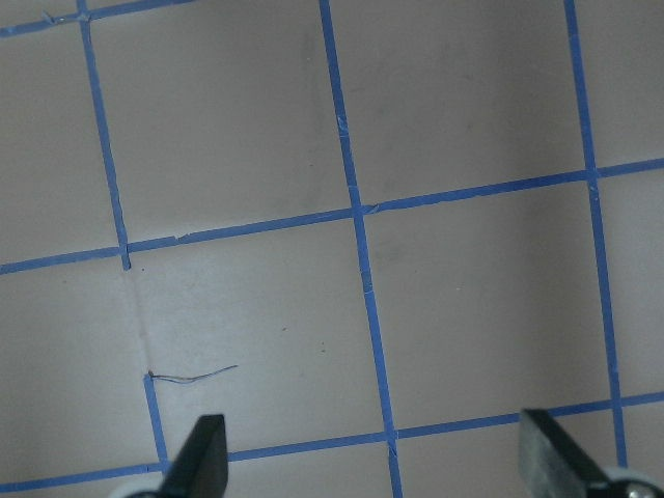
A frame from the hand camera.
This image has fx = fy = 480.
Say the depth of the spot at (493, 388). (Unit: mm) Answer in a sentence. The depth of the spot at (493, 388) is 506 mm.
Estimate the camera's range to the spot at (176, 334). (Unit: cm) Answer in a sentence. Relative to the camera, the spot at (176, 334) sits at a depth of 51.1 cm.
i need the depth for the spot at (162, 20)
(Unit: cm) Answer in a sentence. The spot at (162, 20) appears at a camera distance of 48.5 cm.
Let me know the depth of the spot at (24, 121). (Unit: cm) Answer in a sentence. Looking through the camera, the spot at (24, 121) is about 49.8 cm away.
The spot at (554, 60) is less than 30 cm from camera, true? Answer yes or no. No
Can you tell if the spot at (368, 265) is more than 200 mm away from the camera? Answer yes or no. Yes
